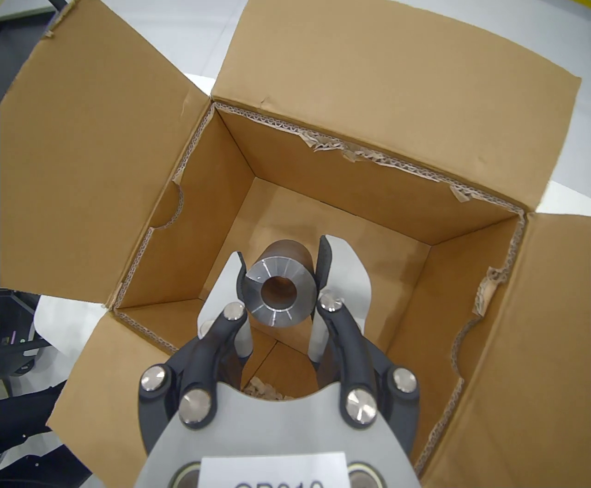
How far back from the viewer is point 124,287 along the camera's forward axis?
0.708 feet

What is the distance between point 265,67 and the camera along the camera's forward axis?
206 mm

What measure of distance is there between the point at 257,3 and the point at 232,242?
294mm

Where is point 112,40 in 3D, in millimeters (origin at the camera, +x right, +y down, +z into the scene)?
(-131, -155, 152)

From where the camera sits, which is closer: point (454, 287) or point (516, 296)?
point (516, 296)

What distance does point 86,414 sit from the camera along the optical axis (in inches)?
7.15

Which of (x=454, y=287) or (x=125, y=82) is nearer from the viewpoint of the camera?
(x=125, y=82)

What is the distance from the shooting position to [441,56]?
17.1cm

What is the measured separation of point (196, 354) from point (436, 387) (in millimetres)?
212

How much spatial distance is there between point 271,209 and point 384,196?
0.17 meters

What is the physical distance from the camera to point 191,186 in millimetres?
246

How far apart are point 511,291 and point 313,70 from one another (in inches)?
9.66

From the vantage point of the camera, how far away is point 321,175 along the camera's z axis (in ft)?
0.88

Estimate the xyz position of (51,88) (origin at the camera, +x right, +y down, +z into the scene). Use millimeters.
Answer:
(-159, -107, 135)

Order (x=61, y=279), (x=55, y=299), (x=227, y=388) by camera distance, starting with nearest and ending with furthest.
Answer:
(x=227, y=388) → (x=61, y=279) → (x=55, y=299)

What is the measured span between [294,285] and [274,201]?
267mm

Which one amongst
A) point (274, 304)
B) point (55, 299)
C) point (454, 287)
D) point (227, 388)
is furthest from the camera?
point (55, 299)

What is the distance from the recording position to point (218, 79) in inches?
8.55

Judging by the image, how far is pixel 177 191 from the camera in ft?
0.76

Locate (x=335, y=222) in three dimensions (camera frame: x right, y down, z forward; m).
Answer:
(0.073, -0.031, 0.337)

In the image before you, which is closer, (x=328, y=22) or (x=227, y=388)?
(x=227, y=388)

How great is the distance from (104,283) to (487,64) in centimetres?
38.6

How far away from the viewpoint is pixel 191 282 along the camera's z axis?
322 mm
